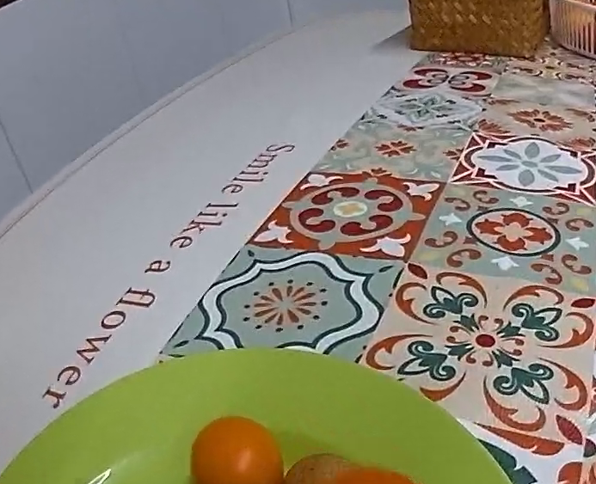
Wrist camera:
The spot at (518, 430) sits 0.178 m from the camera.
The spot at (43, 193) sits 0.484 m from the camera.
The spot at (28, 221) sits 0.440 m from the camera.
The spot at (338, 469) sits 0.146 m from the camera.
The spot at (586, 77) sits 0.512 m from the camera.
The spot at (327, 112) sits 0.485 m from the camera.
